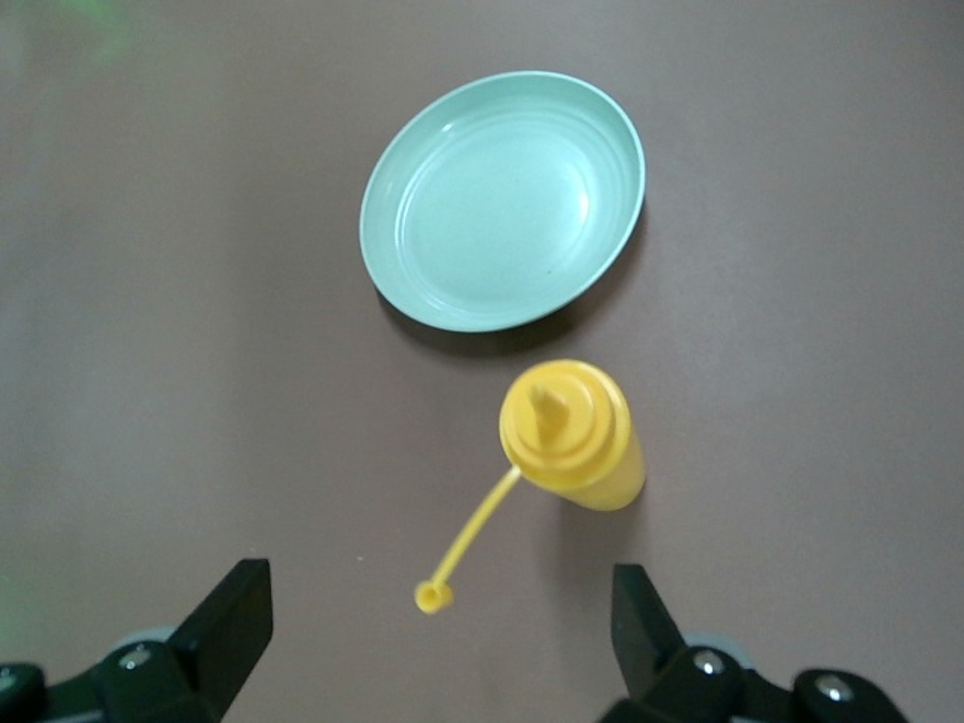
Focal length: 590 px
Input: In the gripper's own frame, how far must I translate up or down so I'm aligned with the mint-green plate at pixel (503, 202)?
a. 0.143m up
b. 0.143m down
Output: a. 0.143m up
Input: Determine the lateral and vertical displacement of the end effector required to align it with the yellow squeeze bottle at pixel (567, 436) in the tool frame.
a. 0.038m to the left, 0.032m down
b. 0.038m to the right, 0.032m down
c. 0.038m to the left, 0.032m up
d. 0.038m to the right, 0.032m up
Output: d. 0.038m to the right, 0.032m up
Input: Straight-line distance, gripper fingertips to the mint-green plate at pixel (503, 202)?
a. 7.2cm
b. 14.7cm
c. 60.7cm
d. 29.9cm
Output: d. 29.9cm
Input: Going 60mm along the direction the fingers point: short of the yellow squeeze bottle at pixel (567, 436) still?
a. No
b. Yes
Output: a. No
